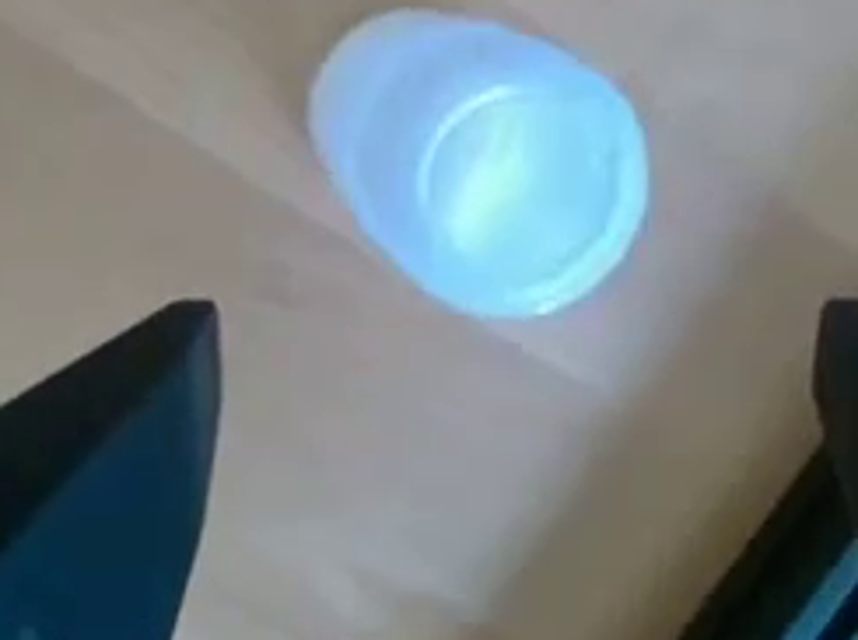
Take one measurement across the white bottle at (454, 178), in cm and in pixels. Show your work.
Real span ~ 3.2 cm
Edge pixels: (383, 250), (574, 59)
Span in the image = sqrt((574 - 383)**2 + (250 - 59)**2) = 270 px
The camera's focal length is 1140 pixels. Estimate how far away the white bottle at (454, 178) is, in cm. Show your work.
Distance = focal length * real span / span in the image = 1140 * 3.2 / 270 = 13.5 cm
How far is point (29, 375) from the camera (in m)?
0.183
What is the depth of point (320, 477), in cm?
19.8
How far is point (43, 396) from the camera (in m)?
0.086
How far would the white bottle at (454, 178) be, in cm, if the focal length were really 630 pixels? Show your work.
Distance = focal length * real span / span in the image = 630 * 3.2 / 270 = 7.5 cm
